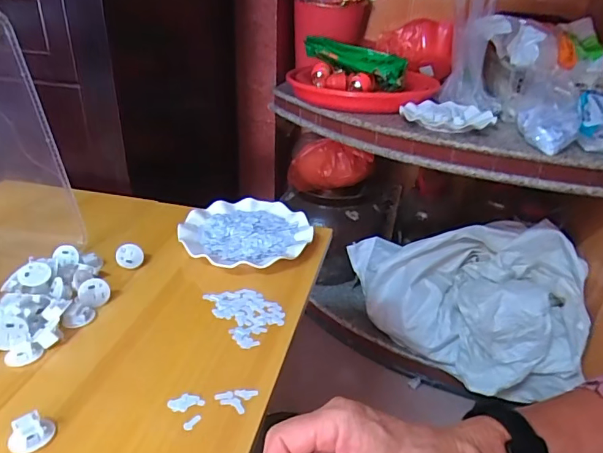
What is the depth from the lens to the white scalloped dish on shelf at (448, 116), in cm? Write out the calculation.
Edges: (399, 114), (497, 119)
True size parallel to the image plane ≈ 20.3 cm
Size in the image = sqrt((497 - 399)^2 + (119 - 114)^2) = 98 px
Focal length ≈ 470 px
Depth = focal length * true size / size in the image = 470 * 20.3 / 98 = 97.4 cm
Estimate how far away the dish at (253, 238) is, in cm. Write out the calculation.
Edges: (176, 231), (314, 234)
True size parallel to the image plane ≈ 20.0 cm
Size in the image = sqrt((314 - 176)^2 + (234 - 231)^2) = 138 px
Depth = focal length * true size / size in the image = 470 * 20.0 / 138 = 68.1 cm
